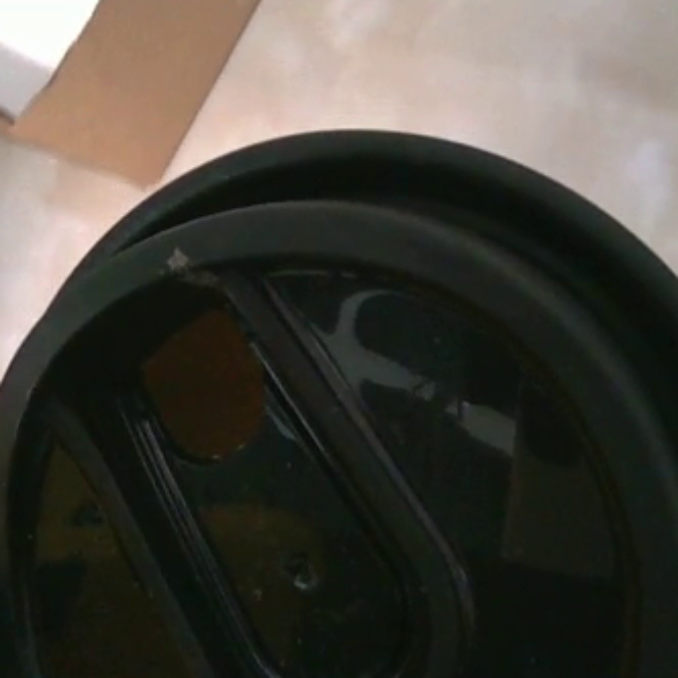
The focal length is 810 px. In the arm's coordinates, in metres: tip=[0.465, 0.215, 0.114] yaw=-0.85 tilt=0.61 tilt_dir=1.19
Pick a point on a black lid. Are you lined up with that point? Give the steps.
Black lid: at (380, 503)
Going straight down, the gripper lands at: (365, 610)
Error right in the picture ≈ 0.008 m
Error up in the picture ≈ 0.015 m
Picture right, in the arm's axes = (cos(yaw), sin(yaw)) = (cos(-0.85), sin(-0.85)) = (0.660, -0.751)
Picture up, in the arm's axes = (-sin(yaw), cos(yaw)) = (0.751, 0.660)
Move = error right * picture right + error up * picture up = 0.008 * (0.660, -0.751) + 0.015 * (0.751, 0.660) = (0.017, 0.004) m
Target = tip + move = (0.465, 0.215) + (0.017, 0.004) = (0.482, 0.219) m
Length of the move = sqrt(0.017^2 + 0.004^2) = 0.017 m
Lined up (within 0.02 m)? 0.017 < 0.02, so yes
